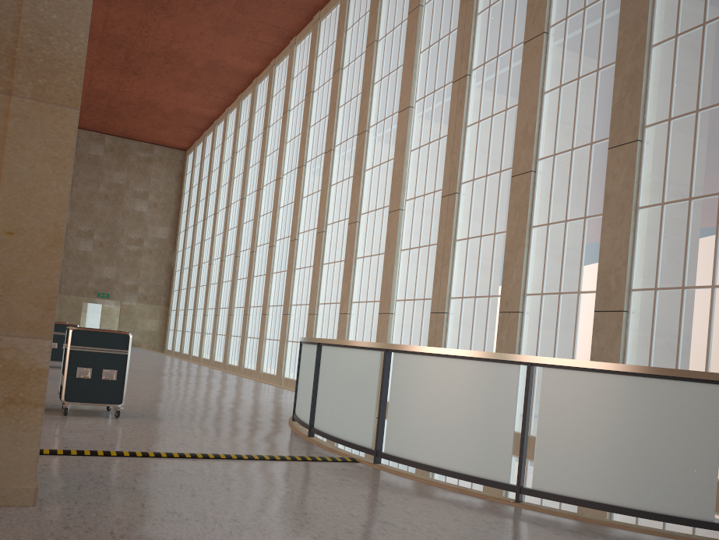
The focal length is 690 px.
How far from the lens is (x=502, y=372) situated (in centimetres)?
844

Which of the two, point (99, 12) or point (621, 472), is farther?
point (99, 12)

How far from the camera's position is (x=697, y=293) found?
1266 cm

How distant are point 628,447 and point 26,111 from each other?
6.89 meters

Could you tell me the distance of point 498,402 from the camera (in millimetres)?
8417

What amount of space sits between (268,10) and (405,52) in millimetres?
12089

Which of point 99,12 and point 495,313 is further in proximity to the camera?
point 99,12

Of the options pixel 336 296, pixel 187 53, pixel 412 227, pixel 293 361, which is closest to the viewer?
pixel 412 227

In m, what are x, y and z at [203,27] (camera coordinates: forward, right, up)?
(36.41, -8.04, 12.44)

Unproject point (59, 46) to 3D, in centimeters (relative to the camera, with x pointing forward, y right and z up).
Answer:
(622, -265, 197)

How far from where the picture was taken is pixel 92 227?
5697cm

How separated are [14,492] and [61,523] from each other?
67 cm

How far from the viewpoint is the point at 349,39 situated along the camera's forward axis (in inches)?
1178

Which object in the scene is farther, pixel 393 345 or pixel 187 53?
pixel 187 53

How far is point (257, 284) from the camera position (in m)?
37.2

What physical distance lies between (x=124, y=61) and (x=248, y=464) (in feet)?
126

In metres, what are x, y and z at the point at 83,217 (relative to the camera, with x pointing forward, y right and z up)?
(56.75, -22.66, 4.26)

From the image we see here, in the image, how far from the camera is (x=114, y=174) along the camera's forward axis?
58.0m

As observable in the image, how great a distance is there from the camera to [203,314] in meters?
47.1

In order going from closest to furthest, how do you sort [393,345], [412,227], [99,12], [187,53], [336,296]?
[393,345], [412,227], [336,296], [99,12], [187,53]

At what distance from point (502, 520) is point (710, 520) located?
2181 mm

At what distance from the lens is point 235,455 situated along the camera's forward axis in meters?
9.21

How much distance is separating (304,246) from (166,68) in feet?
59.0
